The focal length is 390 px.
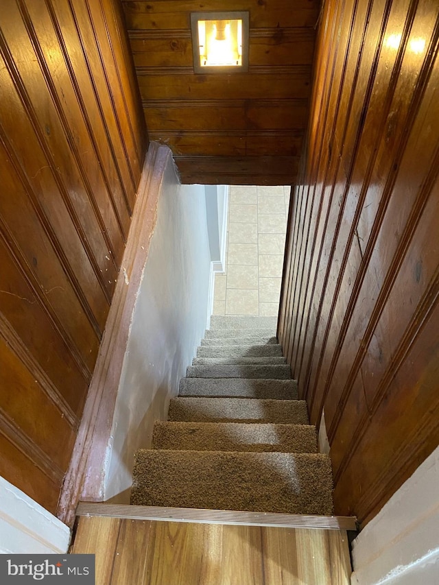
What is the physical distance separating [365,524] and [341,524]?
9 cm

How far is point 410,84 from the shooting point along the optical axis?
70 centimetres

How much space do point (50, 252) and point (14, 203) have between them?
183mm

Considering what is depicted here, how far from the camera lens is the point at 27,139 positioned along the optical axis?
36.5 inches

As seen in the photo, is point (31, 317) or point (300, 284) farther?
point (300, 284)

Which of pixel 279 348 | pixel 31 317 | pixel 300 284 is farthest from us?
pixel 279 348

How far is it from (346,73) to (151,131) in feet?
3.81

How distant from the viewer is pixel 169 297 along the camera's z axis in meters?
2.35

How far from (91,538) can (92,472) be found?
176 millimetres

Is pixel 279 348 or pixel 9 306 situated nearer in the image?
pixel 9 306

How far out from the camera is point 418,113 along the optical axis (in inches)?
26.6

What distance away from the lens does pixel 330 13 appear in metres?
1.33

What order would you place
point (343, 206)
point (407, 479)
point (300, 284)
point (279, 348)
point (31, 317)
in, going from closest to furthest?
point (407, 479) → point (31, 317) → point (343, 206) → point (300, 284) → point (279, 348)

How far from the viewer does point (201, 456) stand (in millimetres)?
1355

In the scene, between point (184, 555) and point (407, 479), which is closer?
point (407, 479)

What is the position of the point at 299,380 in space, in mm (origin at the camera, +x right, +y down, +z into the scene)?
(436, 482, 2131)

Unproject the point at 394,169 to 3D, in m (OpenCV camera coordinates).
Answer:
(0.35, -0.24, 0.77)

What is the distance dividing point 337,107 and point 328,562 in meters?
1.30

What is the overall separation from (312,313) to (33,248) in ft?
3.87

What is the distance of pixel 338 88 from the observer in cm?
123

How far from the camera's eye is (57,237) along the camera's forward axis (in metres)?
1.07

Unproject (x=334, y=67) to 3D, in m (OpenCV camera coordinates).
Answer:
(0.37, -0.73, 1.27)

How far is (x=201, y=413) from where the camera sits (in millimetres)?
2055
